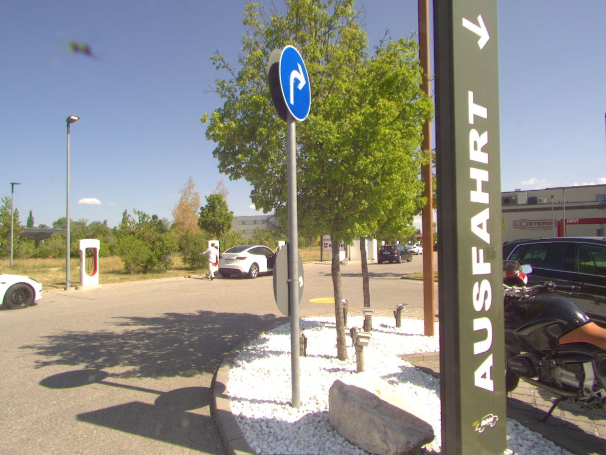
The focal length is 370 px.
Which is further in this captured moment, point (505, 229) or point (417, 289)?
point (417, 289)

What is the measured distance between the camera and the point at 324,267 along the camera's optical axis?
2823cm

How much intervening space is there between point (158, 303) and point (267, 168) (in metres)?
7.38

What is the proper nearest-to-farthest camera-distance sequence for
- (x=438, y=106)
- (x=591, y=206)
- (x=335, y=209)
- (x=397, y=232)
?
1. (x=438, y=106)
2. (x=335, y=209)
3. (x=397, y=232)
4. (x=591, y=206)

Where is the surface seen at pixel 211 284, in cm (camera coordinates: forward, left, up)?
(1548, 388, -233)

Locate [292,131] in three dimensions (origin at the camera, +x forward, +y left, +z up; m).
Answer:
(3.20, 0.09, 0.79)

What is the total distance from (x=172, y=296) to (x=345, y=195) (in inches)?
362

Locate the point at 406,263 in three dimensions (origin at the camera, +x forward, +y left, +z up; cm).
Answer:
(2872, -787, -264)

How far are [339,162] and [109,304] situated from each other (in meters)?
8.82

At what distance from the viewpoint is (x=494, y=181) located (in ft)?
7.60

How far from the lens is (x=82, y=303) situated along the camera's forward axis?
10.2 metres

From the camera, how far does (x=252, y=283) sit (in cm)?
1588

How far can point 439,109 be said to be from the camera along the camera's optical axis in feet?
7.22

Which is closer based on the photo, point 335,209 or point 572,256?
point 335,209

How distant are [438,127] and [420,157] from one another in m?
2.45

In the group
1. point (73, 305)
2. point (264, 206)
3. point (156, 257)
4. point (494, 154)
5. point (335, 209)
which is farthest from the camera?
point (156, 257)

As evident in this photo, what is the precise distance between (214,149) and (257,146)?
21.1 inches

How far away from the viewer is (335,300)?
9943mm

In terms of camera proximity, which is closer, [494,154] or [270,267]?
[494,154]

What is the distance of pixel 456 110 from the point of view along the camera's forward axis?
7.05ft

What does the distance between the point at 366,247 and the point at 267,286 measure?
8496 millimetres

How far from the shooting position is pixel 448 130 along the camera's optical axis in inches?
85.5

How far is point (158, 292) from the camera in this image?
12648 millimetres
